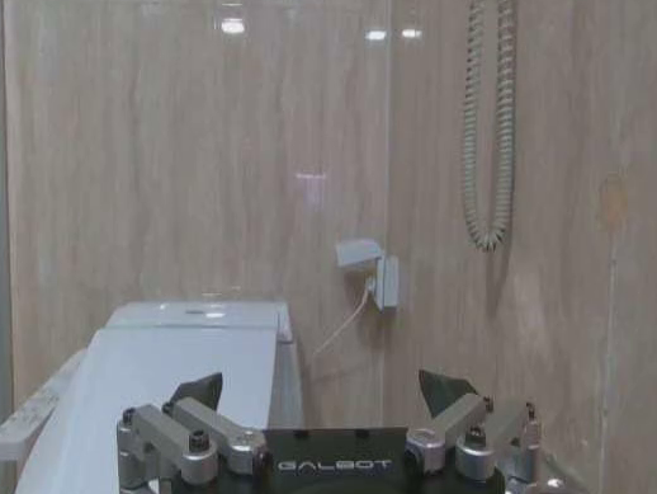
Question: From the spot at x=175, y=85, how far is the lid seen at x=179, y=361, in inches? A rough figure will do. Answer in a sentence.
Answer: The spot at x=175, y=85 and the lid seen at x=179, y=361 sit about 25 inches from each other.

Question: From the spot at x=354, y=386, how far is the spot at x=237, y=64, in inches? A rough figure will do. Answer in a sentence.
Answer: The spot at x=354, y=386 and the spot at x=237, y=64 sit about 30 inches from each other.

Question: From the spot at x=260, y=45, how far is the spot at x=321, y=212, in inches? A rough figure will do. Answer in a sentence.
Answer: The spot at x=260, y=45 and the spot at x=321, y=212 sit about 15 inches from each other.

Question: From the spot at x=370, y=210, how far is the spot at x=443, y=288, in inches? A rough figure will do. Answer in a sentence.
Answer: The spot at x=370, y=210 and the spot at x=443, y=288 sit about 18 inches from each other.

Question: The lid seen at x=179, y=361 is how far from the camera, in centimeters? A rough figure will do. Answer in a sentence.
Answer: Seen from the camera, the lid seen at x=179, y=361 lies at a depth of 77 centimeters.

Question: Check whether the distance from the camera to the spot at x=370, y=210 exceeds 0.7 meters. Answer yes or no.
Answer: Yes.

